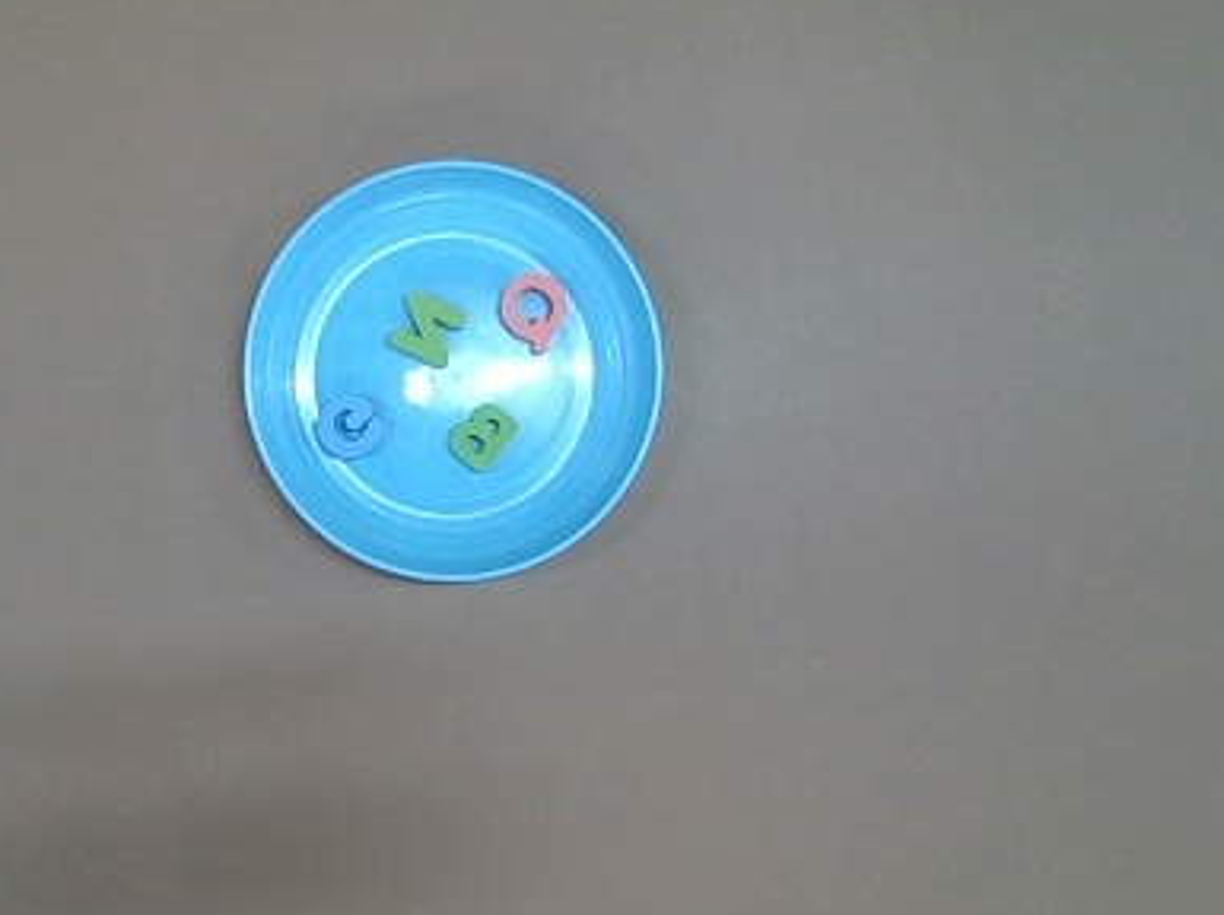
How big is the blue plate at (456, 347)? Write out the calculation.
Physical size ≈ 19.8 cm
Edges: (453, 163), (453, 579)
Size in pixels = 579 − 163 = 416 px
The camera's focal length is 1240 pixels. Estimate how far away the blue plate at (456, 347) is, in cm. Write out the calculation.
Distance = focal length × physical size ÷ size in pixels = 1240 × 19.8 ÷ 416 = 59.0 cm
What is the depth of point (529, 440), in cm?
60.0
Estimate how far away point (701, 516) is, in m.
0.609
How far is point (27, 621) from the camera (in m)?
0.618
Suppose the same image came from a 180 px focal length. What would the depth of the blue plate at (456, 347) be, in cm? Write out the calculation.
Distance = focal length × physical size ÷ size in pixels = 180 × 19.8 ÷ 416 = 8.6 cm
